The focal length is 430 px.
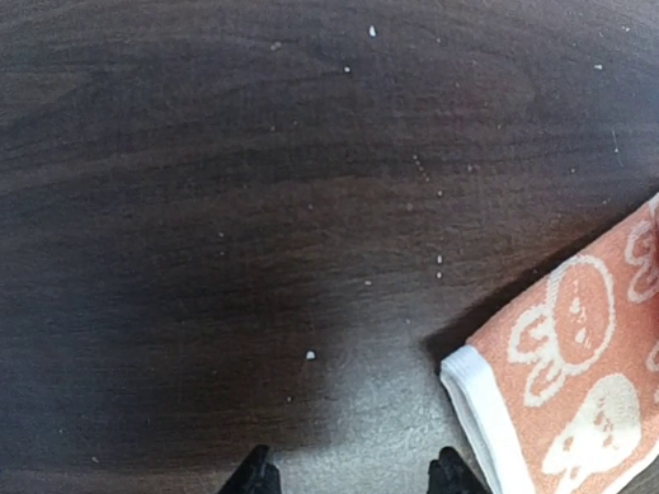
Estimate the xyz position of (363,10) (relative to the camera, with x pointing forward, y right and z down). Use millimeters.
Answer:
(156, 13, -97)

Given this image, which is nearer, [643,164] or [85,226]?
[85,226]

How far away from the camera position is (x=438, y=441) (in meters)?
0.150

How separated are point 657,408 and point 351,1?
24.2 cm

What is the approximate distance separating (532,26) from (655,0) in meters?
0.132

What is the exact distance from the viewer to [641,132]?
0.582 feet

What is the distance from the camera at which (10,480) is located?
12.2 centimetres

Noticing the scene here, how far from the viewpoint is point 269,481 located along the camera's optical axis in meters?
0.080

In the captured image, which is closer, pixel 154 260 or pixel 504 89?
pixel 154 260

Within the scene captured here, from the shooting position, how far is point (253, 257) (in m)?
0.144

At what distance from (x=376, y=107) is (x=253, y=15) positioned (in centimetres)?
6.1

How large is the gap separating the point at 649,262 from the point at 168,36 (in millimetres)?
233

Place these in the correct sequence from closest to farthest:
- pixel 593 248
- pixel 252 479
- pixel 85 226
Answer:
1. pixel 252 479
2. pixel 85 226
3. pixel 593 248

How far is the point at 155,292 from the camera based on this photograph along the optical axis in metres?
0.138

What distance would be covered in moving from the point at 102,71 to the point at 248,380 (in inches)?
5.00

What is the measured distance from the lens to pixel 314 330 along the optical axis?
146 mm

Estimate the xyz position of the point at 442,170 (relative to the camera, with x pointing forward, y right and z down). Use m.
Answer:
(0.157, 0.043, -0.029)

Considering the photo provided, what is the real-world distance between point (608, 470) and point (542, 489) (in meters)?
0.044

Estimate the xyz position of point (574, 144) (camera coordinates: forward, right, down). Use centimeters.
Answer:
(16.8, 11.1, -4.7)

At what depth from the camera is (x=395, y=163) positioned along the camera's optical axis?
0.154 meters

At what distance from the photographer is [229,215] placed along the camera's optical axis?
144 mm

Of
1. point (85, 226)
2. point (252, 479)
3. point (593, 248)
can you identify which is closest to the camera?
point (252, 479)
